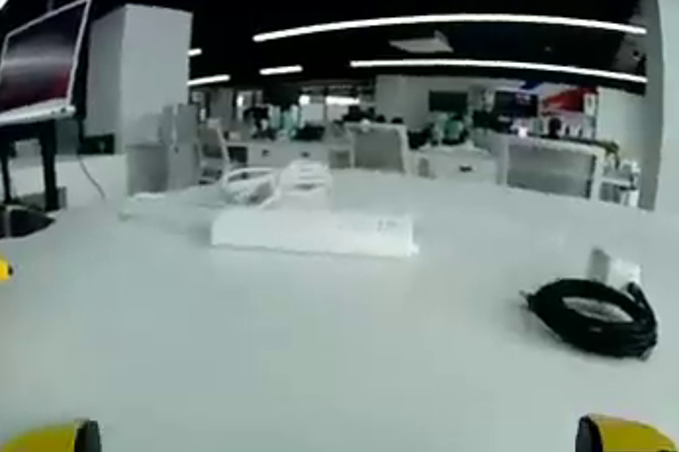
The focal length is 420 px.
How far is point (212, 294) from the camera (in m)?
0.307
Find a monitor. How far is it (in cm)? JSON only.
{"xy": [42, 47], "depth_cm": 67.2}
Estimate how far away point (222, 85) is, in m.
5.441
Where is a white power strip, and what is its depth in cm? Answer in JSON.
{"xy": [243, 227], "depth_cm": 42.6}
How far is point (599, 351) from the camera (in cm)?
22.1
